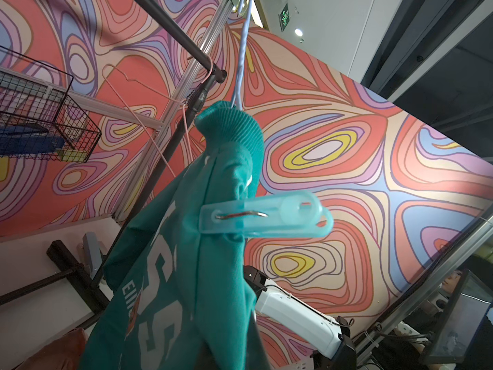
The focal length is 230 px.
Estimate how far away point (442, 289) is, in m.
0.66
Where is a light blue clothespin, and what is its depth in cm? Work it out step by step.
Location: (265, 218)
Endpoints: (266, 196), (266, 237)
Size in pixels = 237 - 196 = 41 px
True size ≈ 1.4 cm
Depth = focal length * true size / size in pixels = 230 * 1.4 / 41 = 7.9 cm
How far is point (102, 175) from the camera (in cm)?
88.9
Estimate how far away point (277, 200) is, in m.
0.08
